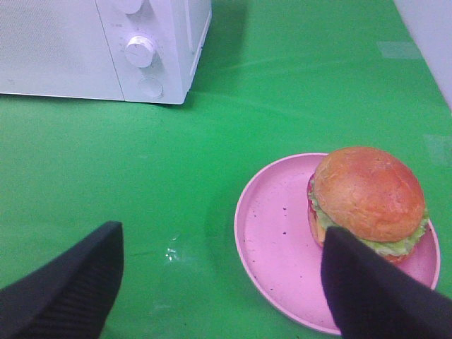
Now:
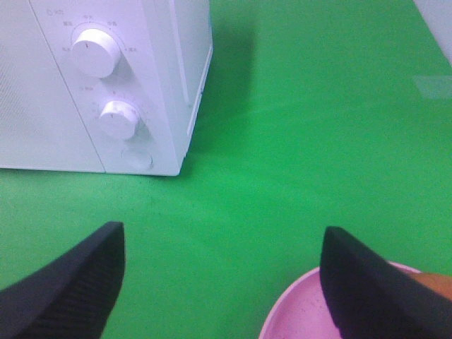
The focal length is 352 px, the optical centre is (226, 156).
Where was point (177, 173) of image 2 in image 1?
[182, 102]
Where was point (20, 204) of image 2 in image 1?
[57, 122]
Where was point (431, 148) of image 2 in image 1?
[382, 93]
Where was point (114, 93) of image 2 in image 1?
[138, 30]
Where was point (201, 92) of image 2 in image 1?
[201, 47]
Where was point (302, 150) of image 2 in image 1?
[281, 92]
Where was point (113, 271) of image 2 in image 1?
on the gripper
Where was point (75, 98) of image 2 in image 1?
[107, 33]
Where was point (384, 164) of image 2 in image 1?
[344, 102]
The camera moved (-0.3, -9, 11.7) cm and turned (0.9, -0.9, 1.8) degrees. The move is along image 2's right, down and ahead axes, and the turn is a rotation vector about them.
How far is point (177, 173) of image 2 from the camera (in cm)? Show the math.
Same point in image 1: (182, 102)
Lens distortion: small
With the camera's turn undone = (182, 102) rotated by (-0.9, 0.9, -1.8) degrees = (186, 109)
Shift in y = 109 - 173 = -64 px
Pixels from centre = 109 - 156 = -47 px
Depth = (focal length * move down - pixels from centre * move ahead) / shift = (352 * (-9) - (-47) * 11.7) / (-64) = (-3168 - (-549.9)) / (-64) = -2618.1 / (-64) = 40.9 cm
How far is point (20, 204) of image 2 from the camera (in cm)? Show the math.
Same point in image 1: (57, 122)
Lens distortion: small
With the camera's turn undone = (57, 122) rotated by (-0.9, 0.9, -1.8) degrees = (63, 133)
Shift in y = 133 - 204 = -71 px
Pixels from centre = 133 - 156 = -23 px
Depth = (focal length * move down - pixels from centre * move ahead) / shift = (352 * (-9) - (-23) * 11.7) / (-71) = (-3168 - (-269.1)) / (-71) = -2898.9 / (-71) = 40.8 cm
